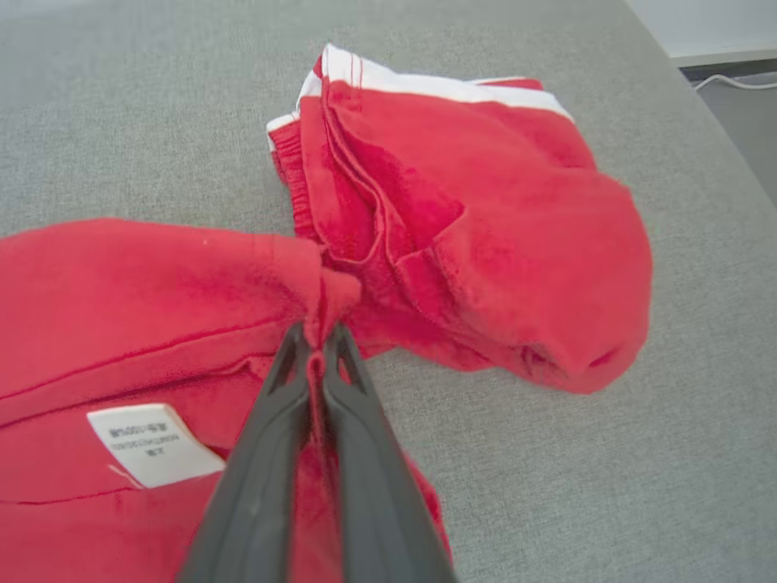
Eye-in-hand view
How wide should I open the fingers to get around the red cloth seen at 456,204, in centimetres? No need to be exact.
Best guess: 15 cm.
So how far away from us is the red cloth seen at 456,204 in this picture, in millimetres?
I'd say 138 mm.
